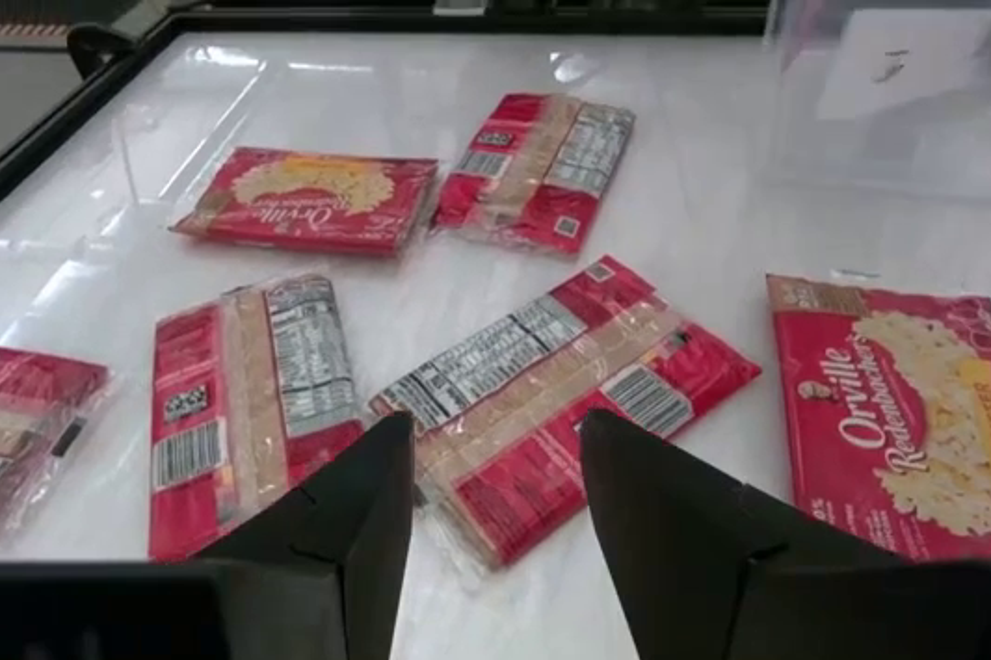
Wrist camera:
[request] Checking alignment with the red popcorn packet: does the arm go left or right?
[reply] right
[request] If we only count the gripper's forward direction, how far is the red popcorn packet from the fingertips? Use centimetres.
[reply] 13.2
